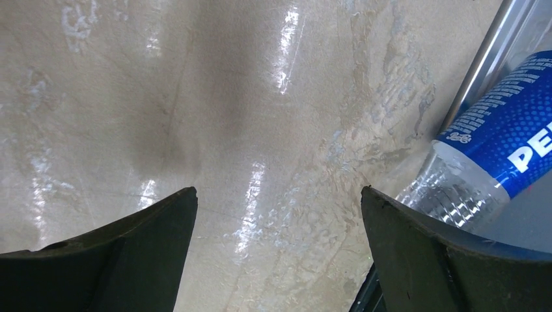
Question: Is the blue-labelled bottle located at (489, 157) inside a full-height crop that spans from the image's left edge to the gripper?
A) yes
B) no
Answer: B

Question: Is the strip of image to the left of the blue-labelled bottle located at (489, 157) narrower than the strip to its right?
A) no
B) yes
Answer: A

